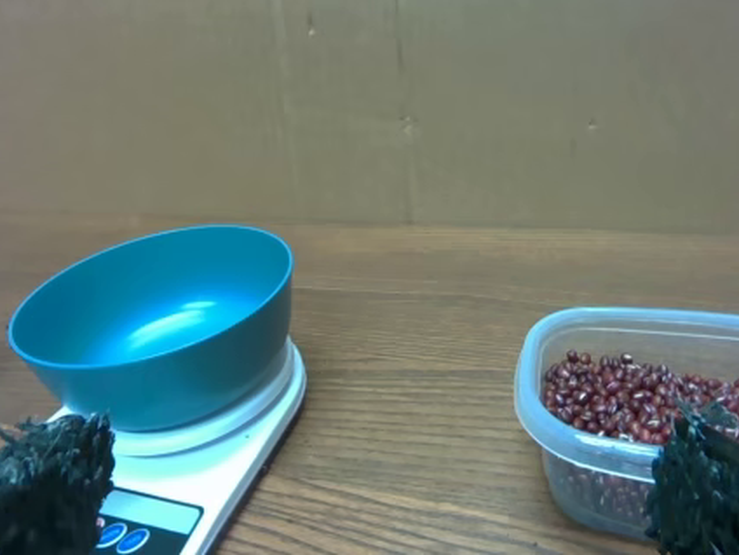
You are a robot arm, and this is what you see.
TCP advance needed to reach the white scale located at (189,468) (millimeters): 162
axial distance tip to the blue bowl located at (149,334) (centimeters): 27.1
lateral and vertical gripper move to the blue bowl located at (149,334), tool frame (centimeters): left by 17.7, down by 16.2
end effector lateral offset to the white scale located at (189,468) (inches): left by 4.5
